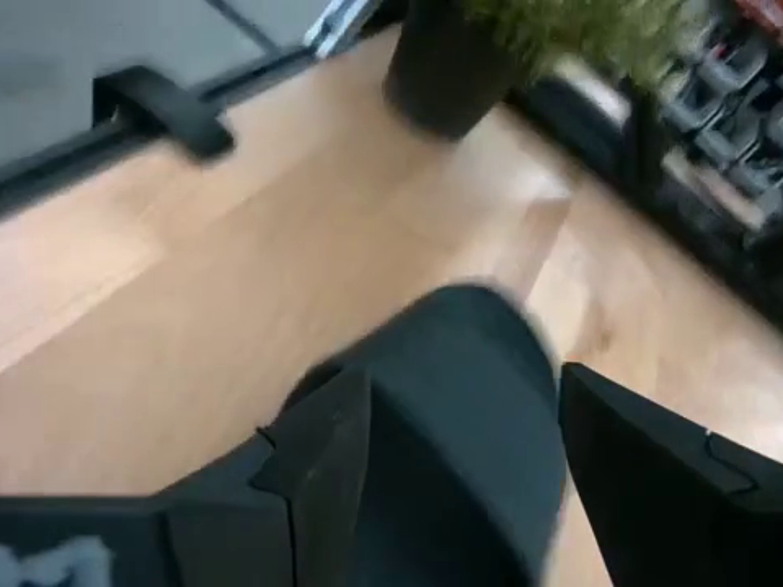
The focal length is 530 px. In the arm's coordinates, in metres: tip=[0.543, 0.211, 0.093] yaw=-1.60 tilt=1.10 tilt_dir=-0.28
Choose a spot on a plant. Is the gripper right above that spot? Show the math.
Plant: at (622, 33)
Spot straight below the gripper: (312, 513)
Offset right in the picture ≈ 0.068 m
Offset up in the picture ≈ 0.168 m
Picture right, in the arm's axes = (cos(yaw), sin(yaw)) = (cos(-1.60), sin(-1.60)) = (-0.029, -1.000)
Picture up, in the arm's axes = (-sin(yaw), cos(yaw)) = (1.000, -0.029)
Move = offset right * picture right + offset up * picture up = 0.068 * (-0.029, -1.000) + 0.168 * (1.000, -0.029) = (0.166, -0.073) m
Target = tip + move = (0.543, 0.211) + (0.166, -0.073) = (0.709, 0.138) m
Length of the move = sqrt(0.166^2 + (-0.073)^2) = 0.181 m
Lined up (within 0.02 m)? 0.181 >= 0.02, so no
